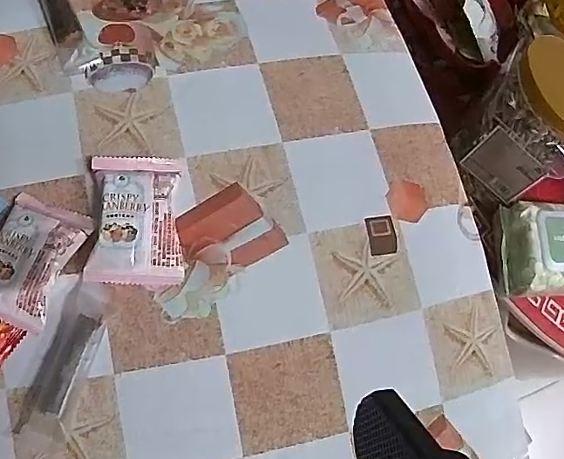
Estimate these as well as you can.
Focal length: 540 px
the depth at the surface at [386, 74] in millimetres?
323 mm.

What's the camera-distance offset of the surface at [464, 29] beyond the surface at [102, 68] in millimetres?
215 mm.

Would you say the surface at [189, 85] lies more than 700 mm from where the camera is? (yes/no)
No.

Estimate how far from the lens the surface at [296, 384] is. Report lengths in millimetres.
253 mm.

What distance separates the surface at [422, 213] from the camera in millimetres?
298 mm.

